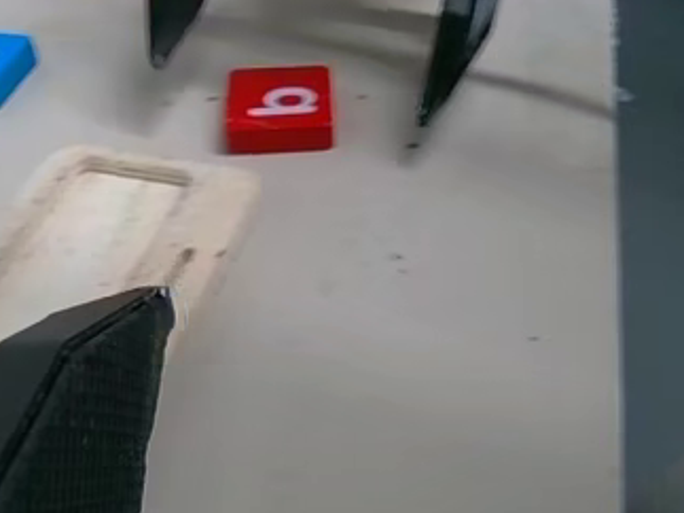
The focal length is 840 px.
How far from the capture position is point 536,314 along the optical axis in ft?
0.620

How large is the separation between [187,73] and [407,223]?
3.78 inches

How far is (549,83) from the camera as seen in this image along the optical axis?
10.11 inches

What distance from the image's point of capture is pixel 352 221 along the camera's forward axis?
0.700ft

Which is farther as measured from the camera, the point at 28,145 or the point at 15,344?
the point at 28,145

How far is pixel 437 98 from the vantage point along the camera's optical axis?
0.750 feet

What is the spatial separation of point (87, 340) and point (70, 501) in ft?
0.052

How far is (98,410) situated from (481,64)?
211 mm

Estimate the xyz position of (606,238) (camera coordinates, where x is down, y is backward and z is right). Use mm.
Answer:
(-5, -207, 67)

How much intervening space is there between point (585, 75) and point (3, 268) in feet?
0.584

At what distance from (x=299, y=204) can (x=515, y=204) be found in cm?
5.6

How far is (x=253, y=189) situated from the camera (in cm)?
21.5

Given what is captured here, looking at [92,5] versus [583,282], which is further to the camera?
[92,5]

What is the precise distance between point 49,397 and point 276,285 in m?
0.126

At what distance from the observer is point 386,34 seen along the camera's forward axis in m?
0.278

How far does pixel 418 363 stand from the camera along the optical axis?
0.179m

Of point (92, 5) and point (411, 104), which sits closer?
point (411, 104)

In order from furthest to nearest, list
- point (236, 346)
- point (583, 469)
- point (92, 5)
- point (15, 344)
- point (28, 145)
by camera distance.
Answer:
1. point (92, 5)
2. point (28, 145)
3. point (236, 346)
4. point (583, 469)
5. point (15, 344)

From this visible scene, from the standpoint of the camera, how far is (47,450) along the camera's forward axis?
0.069 m

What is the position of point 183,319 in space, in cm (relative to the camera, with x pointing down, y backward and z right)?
(1.4, -18.5, -3.4)

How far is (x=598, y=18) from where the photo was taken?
0.285 m

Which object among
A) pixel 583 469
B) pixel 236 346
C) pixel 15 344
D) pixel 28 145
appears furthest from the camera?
pixel 28 145

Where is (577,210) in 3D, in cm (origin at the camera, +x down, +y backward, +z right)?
(-1.2, -21.5, 6.1)
